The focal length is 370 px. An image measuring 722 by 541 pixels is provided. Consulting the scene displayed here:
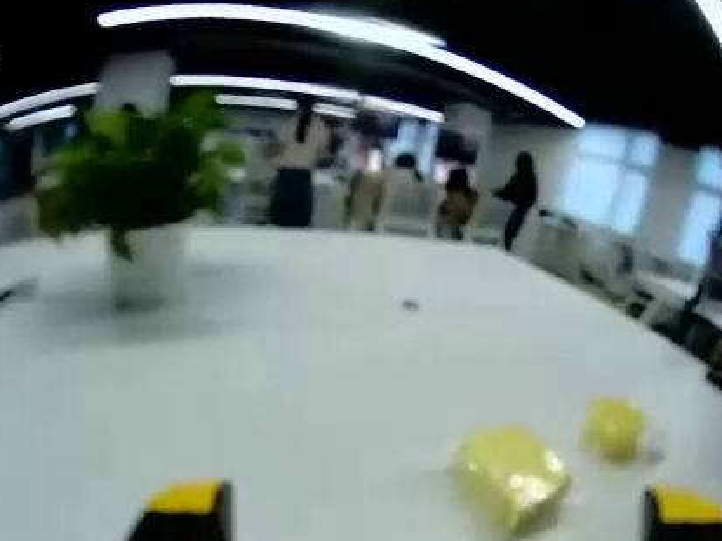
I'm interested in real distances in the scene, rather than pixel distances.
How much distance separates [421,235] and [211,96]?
2.586m

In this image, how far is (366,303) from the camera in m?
0.633

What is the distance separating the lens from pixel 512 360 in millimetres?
504

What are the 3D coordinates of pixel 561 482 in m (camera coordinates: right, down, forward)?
(0.157, 0.172, 0.227)

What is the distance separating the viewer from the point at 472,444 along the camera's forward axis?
268mm

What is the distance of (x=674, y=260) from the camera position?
3043 mm

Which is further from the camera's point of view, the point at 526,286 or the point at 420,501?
the point at 526,286

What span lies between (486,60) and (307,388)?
4857mm

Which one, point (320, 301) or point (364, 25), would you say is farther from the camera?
point (364, 25)

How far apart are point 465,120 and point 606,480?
6404 mm

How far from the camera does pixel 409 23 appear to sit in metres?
3.509

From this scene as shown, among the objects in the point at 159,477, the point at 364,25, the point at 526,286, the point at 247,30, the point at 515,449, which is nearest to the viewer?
the point at 159,477

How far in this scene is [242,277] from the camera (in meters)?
0.669

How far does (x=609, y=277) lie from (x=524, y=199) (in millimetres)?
1626

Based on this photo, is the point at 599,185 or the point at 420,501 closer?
the point at 420,501

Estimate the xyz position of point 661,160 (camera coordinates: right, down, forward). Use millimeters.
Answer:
(3681, -1585, 3331)

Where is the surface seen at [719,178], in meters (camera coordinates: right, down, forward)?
(4.027, -1.312, 2.612)

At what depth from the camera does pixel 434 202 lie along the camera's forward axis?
290.7 centimetres

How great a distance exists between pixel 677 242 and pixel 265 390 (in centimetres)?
474.1

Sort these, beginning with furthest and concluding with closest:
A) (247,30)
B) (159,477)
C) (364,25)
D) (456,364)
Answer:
(247,30) → (364,25) → (456,364) → (159,477)

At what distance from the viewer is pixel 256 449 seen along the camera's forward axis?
0.935ft

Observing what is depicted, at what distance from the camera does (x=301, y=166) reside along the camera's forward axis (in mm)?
2726

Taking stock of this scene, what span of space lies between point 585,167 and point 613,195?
0.644 metres
